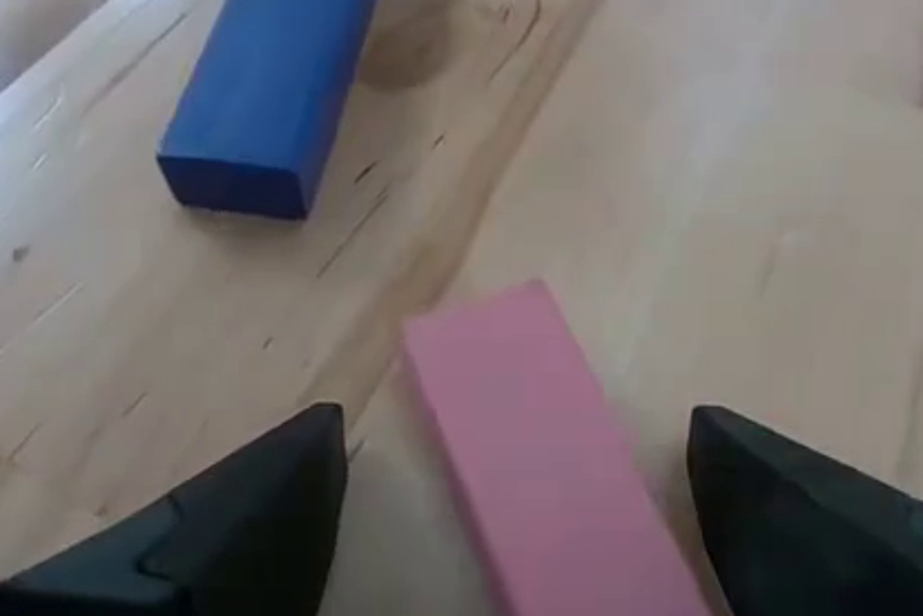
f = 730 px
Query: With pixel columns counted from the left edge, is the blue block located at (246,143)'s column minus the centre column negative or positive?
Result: Negative
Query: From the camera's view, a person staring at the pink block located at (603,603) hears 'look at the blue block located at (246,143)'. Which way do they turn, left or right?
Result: Left
